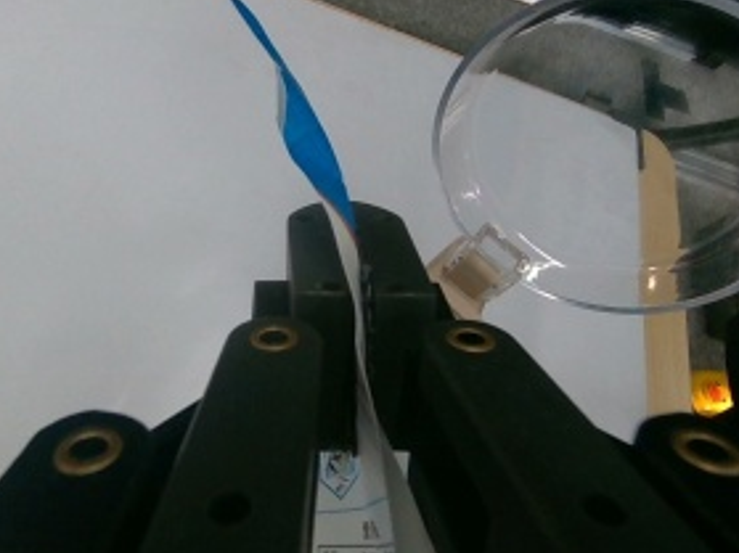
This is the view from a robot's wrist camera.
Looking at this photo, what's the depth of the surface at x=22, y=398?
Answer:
204 millimetres
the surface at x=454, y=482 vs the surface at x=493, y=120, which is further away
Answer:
The surface at x=493, y=120
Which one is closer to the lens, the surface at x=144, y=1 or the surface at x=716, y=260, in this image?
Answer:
The surface at x=716, y=260
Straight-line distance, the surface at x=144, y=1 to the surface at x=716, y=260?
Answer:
290 millimetres
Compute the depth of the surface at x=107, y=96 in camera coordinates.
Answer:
264 millimetres
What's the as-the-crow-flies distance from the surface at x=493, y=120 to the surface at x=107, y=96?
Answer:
215 millimetres
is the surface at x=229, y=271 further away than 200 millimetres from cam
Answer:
Yes
